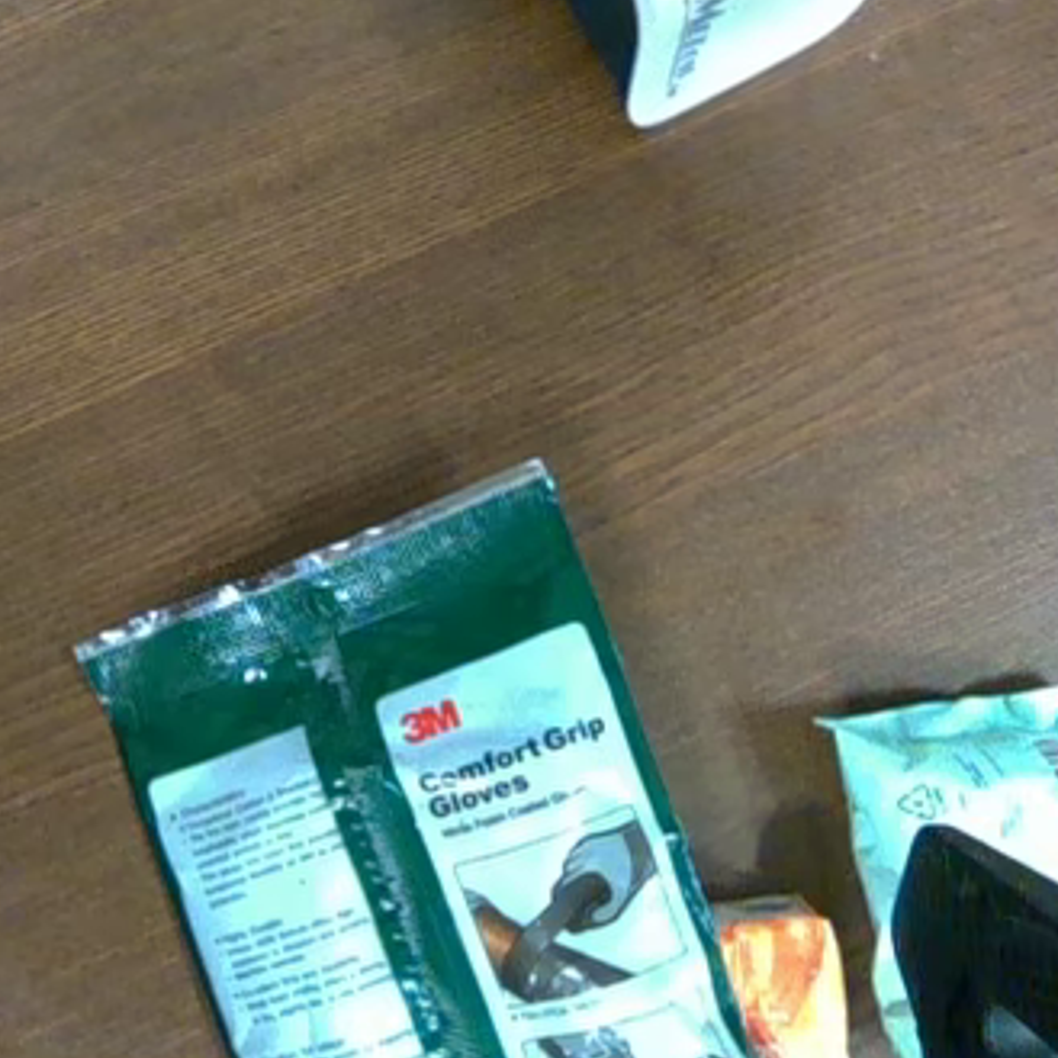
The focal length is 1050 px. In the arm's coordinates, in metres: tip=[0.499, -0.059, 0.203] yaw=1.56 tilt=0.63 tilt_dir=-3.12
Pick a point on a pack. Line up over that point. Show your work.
Pack: pixel (419, 837)
Where the gripper would land: (396, 769)
Gap right in the picture ≈ 0.006 m
Gap up in the picture ≈ -0.017 m
Picture right, in the arm's axes = (cos(yaw), sin(yaw)) = (cos(1.56), sin(1.56)) = (0.011, 1.000)
Picture up, in the arm's axes = (-sin(yaw), cos(yaw)) = (-1.000, 0.011)
Move = gap right × picture right + gap up × picture up = 0.006 × (0.011, 1.000) + (-0.017) × (-1.000, 0.011) = (0.017, 0.006) m
Target = tip + move = (0.499, -0.059) + (0.017, 0.006) = (0.516, -0.053) m
Length of the move = √(0.017² + 0.006²) = 0.018 m
Lined up already (within 0.02 m)? 0.018 < 0.02, so yes
